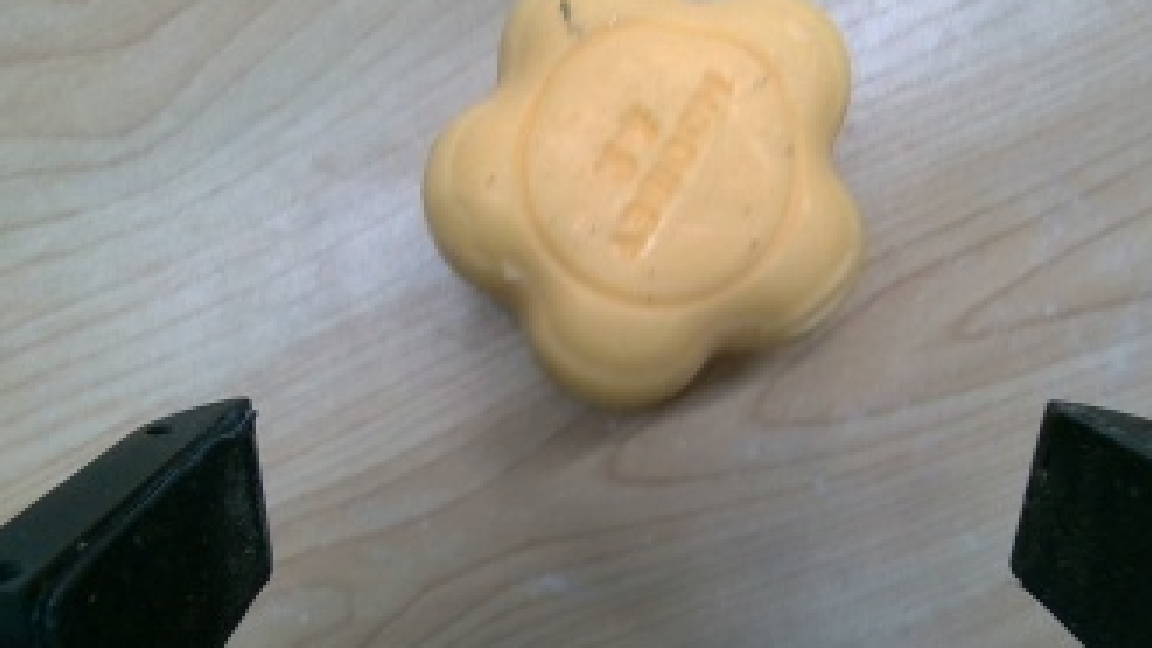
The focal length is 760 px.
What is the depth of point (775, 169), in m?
0.100
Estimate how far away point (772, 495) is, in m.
0.137
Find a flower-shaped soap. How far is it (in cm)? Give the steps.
Position in the image: (639, 208)
Edges: (425, 199), (849, 199)
Span in pixels = 849 - 425 = 424 px
True span ≈ 5.9 cm
Distance from the camera = focal length · true span / span in pixels = 760 · 5.9 / 424 = 10.6 cm
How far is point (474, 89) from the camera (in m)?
0.133
